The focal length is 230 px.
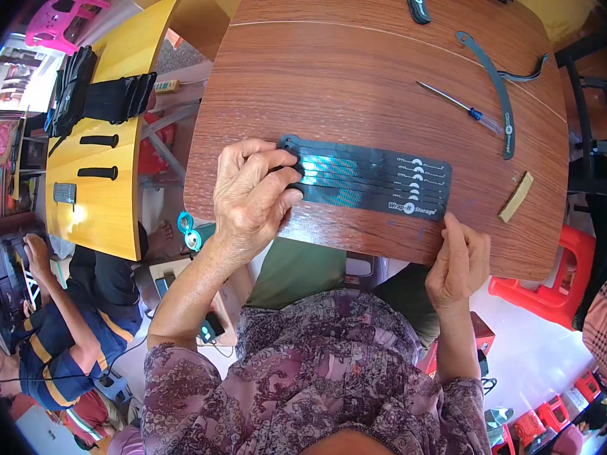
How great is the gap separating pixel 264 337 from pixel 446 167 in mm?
346

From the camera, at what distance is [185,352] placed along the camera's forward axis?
23.6 centimetres

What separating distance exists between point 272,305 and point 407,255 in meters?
0.230

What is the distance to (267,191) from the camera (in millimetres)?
199

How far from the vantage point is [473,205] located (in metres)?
0.231

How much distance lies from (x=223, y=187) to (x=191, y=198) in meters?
0.109

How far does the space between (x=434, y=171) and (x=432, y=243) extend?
8.5 centimetres

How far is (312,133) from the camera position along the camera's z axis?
0.250 metres

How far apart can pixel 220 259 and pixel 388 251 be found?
187 mm

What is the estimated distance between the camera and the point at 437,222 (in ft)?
0.781

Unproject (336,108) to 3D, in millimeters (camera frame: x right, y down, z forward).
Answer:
(36, -136, 241)

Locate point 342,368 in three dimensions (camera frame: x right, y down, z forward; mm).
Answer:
(42, 159, 226)

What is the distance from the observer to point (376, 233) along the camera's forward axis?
0.842ft

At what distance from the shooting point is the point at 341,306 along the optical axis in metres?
0.335

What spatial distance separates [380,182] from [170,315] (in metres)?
0.308

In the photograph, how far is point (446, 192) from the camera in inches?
8.98

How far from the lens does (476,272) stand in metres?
0.193

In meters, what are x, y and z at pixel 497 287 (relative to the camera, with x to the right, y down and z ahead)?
(0.780, 0.252, 0.684)
